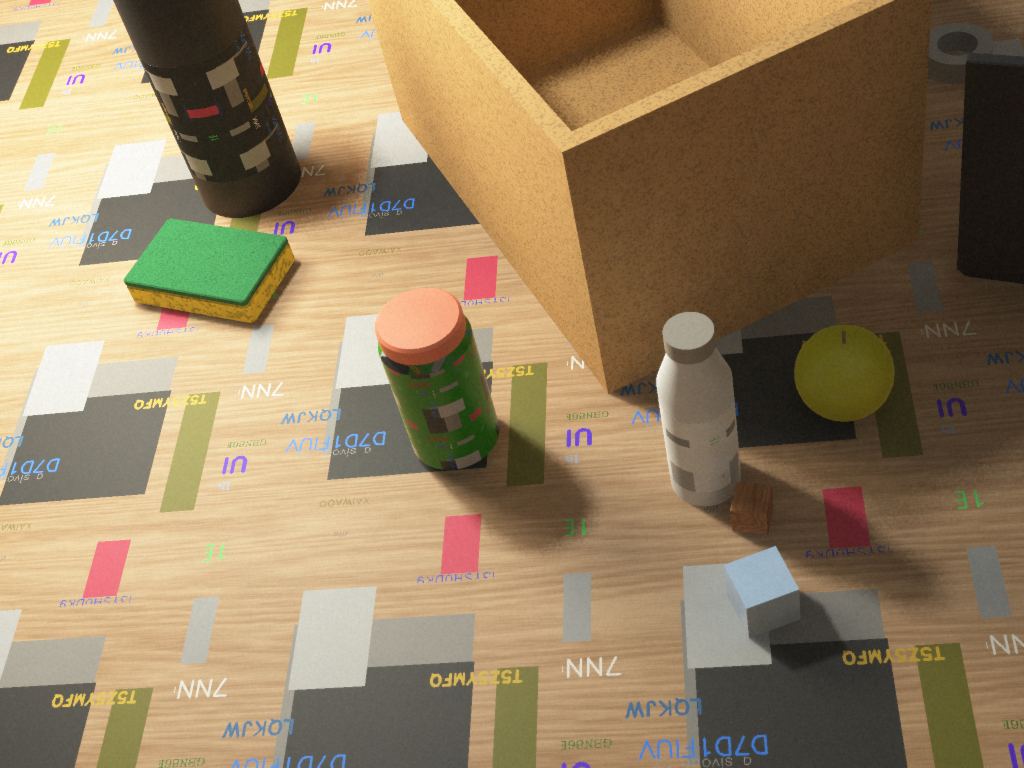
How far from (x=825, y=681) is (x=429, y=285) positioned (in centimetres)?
44.5

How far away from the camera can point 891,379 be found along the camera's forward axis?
0.913 metres

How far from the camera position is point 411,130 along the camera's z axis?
1223 mm

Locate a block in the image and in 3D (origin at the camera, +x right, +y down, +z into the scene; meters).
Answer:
(762, 592), at (0.147, 0.122, 0.829)

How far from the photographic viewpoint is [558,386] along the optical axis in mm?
1006

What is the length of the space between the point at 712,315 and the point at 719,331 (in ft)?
0.064

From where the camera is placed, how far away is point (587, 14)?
123.8cm

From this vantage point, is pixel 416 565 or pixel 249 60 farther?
pixel 249 60

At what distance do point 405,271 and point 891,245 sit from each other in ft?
1.210

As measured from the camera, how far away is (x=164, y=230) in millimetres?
1156

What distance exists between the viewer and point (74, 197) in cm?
125.0

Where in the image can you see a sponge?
[210, 270]

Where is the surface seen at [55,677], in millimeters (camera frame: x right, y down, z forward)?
(-296, 190, 917)

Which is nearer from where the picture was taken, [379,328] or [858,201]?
[379,328]

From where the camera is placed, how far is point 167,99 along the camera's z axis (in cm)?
110.7

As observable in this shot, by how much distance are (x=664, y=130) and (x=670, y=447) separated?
19.6 cm

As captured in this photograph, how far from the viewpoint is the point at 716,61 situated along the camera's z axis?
1.192m

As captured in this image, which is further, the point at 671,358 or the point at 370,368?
the point at 370,368

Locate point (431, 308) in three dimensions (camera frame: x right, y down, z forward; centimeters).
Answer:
(-5.1, -4.8, 90.1)
